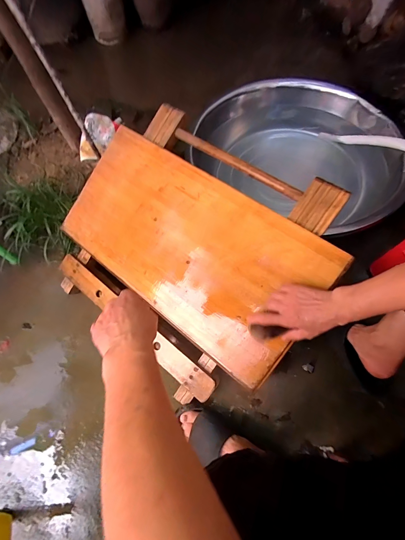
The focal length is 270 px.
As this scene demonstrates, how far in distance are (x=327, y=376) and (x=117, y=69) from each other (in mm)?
1706

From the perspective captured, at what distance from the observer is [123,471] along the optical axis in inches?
6.79

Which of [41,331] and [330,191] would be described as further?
[41,331]

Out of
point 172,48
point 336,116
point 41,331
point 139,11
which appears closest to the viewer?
point 41,331

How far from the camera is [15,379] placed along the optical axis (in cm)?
68.1

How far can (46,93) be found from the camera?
0.788m

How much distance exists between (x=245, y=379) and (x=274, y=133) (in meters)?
0.812

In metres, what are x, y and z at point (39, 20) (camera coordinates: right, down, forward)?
(-0.724, -1.113, 1.194)

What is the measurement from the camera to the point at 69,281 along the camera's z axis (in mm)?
757

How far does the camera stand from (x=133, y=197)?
0.695m

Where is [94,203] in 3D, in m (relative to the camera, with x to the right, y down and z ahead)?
(-0.296, -0.183, 0.734)

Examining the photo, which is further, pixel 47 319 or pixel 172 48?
pixel 172 48

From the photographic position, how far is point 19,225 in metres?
0.720

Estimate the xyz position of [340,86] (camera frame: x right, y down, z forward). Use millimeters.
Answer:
(439, -582, 851)

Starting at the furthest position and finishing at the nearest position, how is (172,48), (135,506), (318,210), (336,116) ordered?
(172,48)
(336,116)
(318,210)
(135,506)

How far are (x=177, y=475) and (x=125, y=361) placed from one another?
0.115 m

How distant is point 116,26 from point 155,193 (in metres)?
1.179

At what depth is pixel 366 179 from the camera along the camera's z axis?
2.680ft

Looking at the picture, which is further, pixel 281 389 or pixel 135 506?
pixel 281 389

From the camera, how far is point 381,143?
758 mm

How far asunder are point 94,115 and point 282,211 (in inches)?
27.82

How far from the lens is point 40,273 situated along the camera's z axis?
0.806 meters

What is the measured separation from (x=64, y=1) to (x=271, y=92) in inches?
42.11
